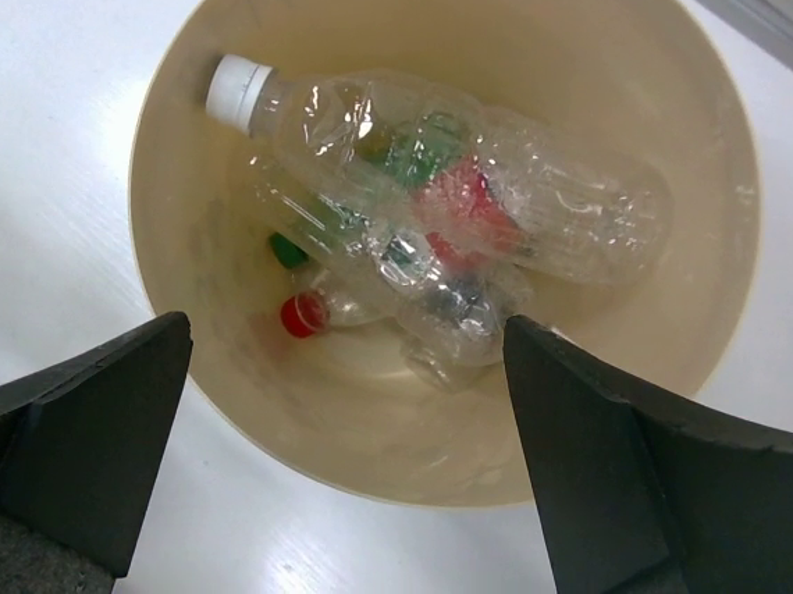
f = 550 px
Input: Which of the two, the bottle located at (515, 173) or the white cap located at (239, 78), is wider in reality?
(A) the white cap (B) the bottle
Output: (B)
Input: Left or right: in which direction does the white cap located at (239, 78) need to move to be horizontally centred, with the camera kept still?
(A) left (B) right
Output: (B)
Input: From the camera's view, to reach the bottle, which way must the white cap located at (239, 78) travel horizontally?
(A) left (B) right
Output: (B)
